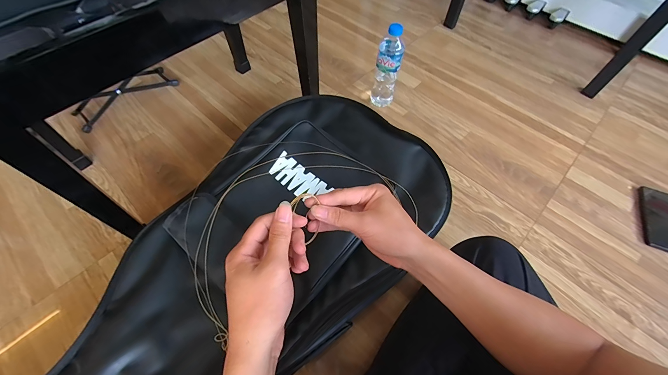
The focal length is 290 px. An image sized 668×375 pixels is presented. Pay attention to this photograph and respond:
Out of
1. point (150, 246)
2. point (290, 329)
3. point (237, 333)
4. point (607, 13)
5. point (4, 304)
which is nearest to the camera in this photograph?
point (237, 333)

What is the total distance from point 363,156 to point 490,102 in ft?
1.723

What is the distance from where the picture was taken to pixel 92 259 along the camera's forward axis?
576mm

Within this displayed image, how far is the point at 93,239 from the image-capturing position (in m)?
0.597

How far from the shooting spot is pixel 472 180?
68.9cm

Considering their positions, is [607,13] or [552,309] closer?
[552,309]

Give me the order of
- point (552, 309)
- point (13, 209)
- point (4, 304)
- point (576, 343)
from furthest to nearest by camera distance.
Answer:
1. point (13, 209)
2. point (4, 304)
3. point (552, 309)
4. point (576, 343)

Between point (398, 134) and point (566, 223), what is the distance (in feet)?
1.414

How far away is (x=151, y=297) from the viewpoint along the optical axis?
0.432 metres

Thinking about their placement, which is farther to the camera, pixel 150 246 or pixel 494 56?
pixel 494 56

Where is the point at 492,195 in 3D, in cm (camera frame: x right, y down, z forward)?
(37.0, 1.8, 66.6)

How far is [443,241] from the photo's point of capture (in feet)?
1.994

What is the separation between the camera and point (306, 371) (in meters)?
0.478

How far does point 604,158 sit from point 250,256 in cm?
90.5

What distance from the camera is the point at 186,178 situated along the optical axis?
677 millimetres

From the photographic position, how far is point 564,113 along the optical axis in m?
0.815

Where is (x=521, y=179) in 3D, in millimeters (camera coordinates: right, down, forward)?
(455, -18, 693)

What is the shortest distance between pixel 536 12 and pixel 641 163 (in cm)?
63.3

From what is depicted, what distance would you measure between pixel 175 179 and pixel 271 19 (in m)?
0.716

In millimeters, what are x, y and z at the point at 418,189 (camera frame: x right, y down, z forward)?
(148, 4, 500)

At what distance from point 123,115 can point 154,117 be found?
83 millimetres

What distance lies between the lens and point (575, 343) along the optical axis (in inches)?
11.75

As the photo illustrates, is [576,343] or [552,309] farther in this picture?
[552,309]
